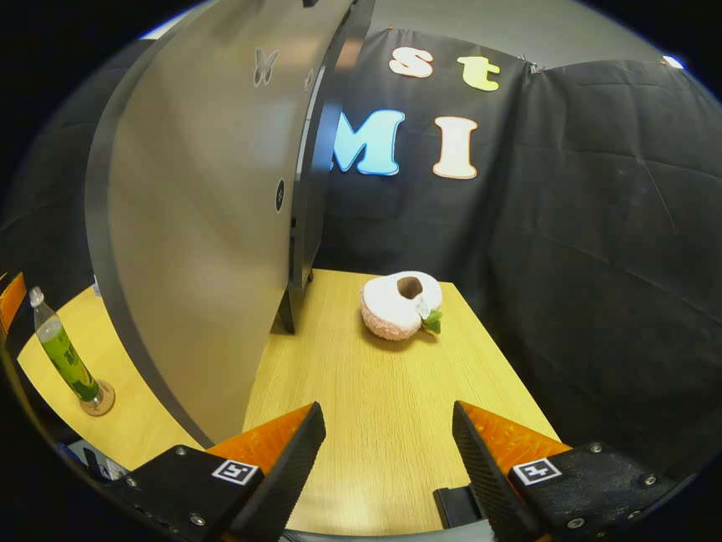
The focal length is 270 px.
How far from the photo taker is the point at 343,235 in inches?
34.00

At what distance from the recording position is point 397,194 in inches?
33.76

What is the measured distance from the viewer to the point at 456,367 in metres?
0.44

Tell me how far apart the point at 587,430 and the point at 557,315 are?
0.42 m

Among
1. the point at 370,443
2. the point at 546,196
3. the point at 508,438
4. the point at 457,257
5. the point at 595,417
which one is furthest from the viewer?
the point at 457,257

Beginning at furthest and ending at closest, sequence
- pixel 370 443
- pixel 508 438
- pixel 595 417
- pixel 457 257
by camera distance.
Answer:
pixel 457 257, pixel 595 417, pixel 370 443, pixel 508 438

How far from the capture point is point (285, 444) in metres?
0.09

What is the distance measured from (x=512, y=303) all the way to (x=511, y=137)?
75.1 centimetres

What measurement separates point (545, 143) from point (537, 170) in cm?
13.8

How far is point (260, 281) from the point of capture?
270 mm

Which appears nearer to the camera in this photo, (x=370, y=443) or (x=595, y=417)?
(x=370, y=443)

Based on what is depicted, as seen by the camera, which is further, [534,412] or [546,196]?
[546,196]

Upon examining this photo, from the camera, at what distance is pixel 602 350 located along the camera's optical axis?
17.85 inches

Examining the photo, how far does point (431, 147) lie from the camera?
838 millimetres

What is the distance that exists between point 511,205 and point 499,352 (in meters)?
0.64

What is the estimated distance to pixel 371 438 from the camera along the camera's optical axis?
28.0cm

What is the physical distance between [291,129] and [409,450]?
18.44 inches

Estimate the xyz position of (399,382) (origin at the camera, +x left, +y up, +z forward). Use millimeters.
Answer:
(-58, -202, 388)

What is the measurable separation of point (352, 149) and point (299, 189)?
0.56 m

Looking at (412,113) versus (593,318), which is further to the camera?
(412,113)

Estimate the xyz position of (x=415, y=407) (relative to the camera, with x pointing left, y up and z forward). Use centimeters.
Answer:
(-7.5, -22.7, 33.8)

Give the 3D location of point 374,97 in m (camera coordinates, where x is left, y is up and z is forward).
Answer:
(-0.027, 0.731, 0.793)

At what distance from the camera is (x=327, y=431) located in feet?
0.93
